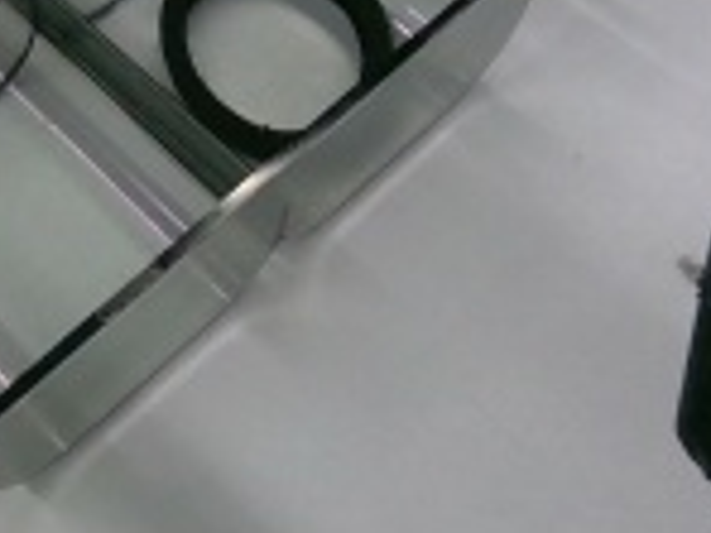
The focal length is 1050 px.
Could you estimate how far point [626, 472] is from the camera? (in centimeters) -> Approximately 18.1 cm.
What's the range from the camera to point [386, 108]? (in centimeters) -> About 16.3 cm.
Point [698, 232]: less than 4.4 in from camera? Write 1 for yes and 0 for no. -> 0
